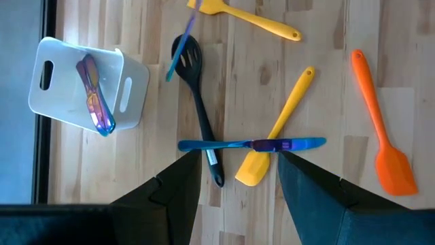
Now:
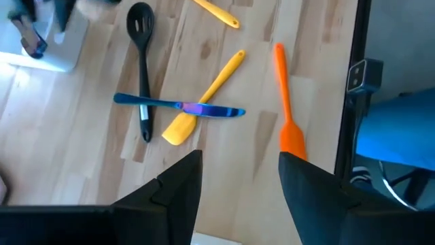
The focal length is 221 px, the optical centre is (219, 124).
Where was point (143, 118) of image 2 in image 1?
[211, 162]
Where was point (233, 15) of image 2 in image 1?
[290, 25]
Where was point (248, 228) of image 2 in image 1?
out of view
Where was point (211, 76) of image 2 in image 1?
[277, 104]
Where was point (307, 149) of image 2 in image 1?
[416, 178]
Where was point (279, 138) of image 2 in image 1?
[375, 167]
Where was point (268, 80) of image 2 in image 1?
[349, 98]
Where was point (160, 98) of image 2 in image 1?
[225, 138]
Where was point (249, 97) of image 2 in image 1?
[328, 122]
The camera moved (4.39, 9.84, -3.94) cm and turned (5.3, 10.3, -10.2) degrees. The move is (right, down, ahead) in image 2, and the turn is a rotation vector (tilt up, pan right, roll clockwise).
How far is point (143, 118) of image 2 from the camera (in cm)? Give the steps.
Same point in image 1: (211, 162)
Lens distortion: small
Without the rotation = (211, 162) rotated by (-5.3, -10.3, 10.2) degrees = (161, 179)
Shift in y = 179 − 118 = 61 px
Pixels from centre = 179 − 124 = 55 px
Depth = (focal length × move down − pixels from centre × move ahead) / shift = (221 × 9.84 − 55 × (-3.94)) / 61 = (2174.64 − (-216.7)) / 61 = 2391.34 / 61 = 39.2 cm
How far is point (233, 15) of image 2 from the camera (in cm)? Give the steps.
Same point in image 1: (290, 25)
Lens distortion: small
Without the rotation = (290, 25) rotated by (-5.3, -10.3, 10.2) degrees = (260, 62)
Shift in y = 62 − 15 = 47 px
Pixels from centre = 62 − 124 = -62 px
Depth = (focal length × move down − pixels from centre × move ahead) / shift = (221 × 9.84 − (-62) × (-3.94)) / 47 = (2174.64 − 244.28) / 47 = 1930.36 / 47 = 41.1 cm
